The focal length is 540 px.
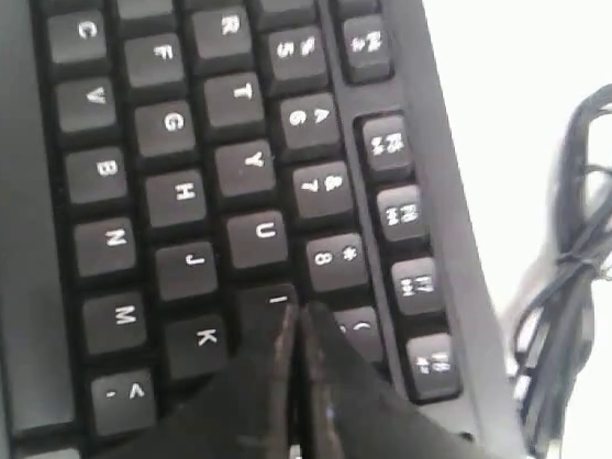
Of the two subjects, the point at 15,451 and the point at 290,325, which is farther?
the point at 15,451

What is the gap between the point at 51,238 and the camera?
0.455 ft

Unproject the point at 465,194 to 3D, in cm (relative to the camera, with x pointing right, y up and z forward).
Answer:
(4.3, 0.9, 14.8)

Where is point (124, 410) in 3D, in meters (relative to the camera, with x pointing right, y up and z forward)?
(-0.045, -0.044, 0.134)

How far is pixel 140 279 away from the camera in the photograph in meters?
0.140

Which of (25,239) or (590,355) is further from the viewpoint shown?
(590,355)

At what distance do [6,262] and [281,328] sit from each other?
0.270 feet

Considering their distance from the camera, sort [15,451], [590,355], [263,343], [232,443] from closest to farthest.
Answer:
[232,443]
[263,343]
[15,451]
[590,355]

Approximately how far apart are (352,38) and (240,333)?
0.278ft

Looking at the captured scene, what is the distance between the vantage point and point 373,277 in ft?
0.469

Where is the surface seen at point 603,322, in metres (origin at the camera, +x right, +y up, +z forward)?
(0.092, -0.029, 0.172)

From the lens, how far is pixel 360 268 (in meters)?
0.141

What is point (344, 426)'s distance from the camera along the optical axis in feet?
0.224

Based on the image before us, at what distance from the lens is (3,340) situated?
0.137 m

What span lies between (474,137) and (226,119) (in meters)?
0.083

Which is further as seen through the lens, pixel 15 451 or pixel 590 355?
pixel 590 355

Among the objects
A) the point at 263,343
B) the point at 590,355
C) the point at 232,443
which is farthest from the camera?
the point at 590,355

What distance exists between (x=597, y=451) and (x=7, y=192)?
0.603 ft

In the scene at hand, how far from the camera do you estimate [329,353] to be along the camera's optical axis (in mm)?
92

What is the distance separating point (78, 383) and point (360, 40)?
0.116m

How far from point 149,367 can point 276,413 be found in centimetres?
7.4

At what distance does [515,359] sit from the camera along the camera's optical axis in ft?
0.529

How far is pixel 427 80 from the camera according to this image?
152 mm
